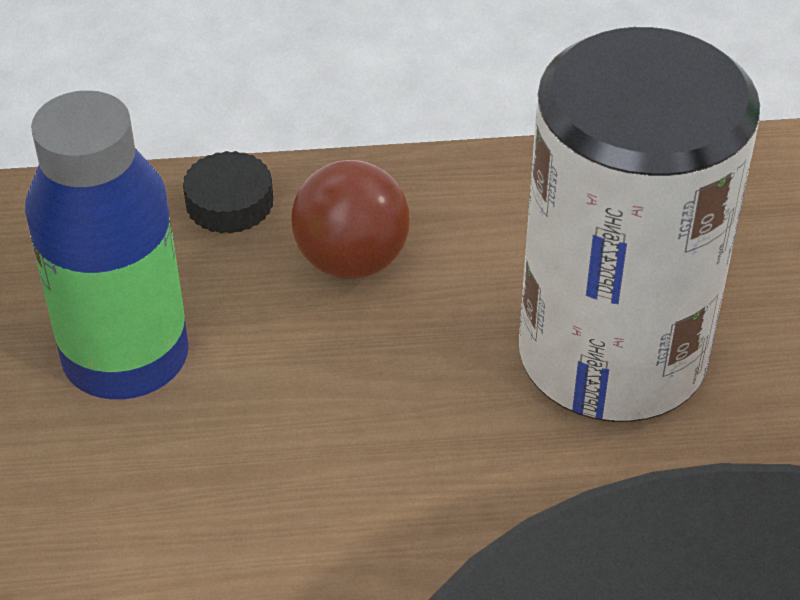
Which is further into the scene, the cap located at (228, 192) or the can located at (632, 219)?
Answer: In terms of distance to the camera, between the cap located at (228, 192) and the can located at (632, 219) the larger belongs to the cap.
Say which is nearer to the lens: the point at (22, 143) or the ball located at (350, 219).
Answer: Of the point at (22, 143) and the ball located at (350, 219), nearest the camera position is the ball located at (350, 219).
Find the depth of the point at (669, 309). Answer in cm.
Answer: The point at (669, 309) is at a depth of 51.4 centimetres.
So how far away from us is the point at (240, 278) in this picture? Answer in cm.
Answer: The point at (240, 278) is at a depth of 60.5 centimetres.
Is the point at (329, 467) less than 130 centimetres out from the lens?
Answer: Yes
At what distance from the camera does the bottle located at (104, 249) appear? Answer in cm.
Answer: The bottle located at (104, 249) appears at a camera distance of 51.3 centimetres.
Let me know the depth of the point at (666, 63). Answer in cm.
Answer: Relative to the camera, the point at (666, 63) sits at a depth of 49.7 centimetres.
I'm wondering how far the bottle located at (104, 249) is from the cap located at (228, 192). Answer in cm.
Answer: The 3D distance between the cap located at (228, 192) and the bottle located at (104, 249) comes to 11.3 centimetres.
